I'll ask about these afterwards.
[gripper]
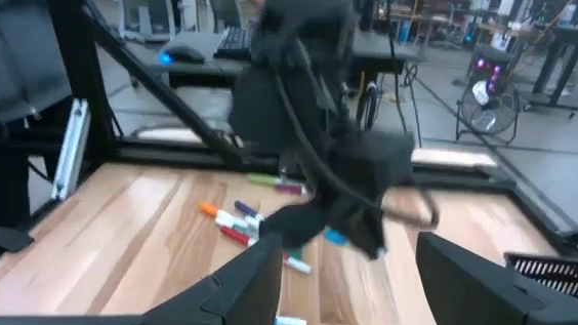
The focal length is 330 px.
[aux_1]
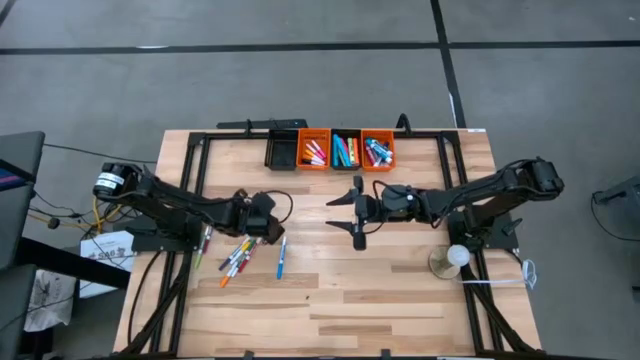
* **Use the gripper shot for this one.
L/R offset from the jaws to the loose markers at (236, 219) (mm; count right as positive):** -124
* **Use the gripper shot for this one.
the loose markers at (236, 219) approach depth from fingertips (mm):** 321
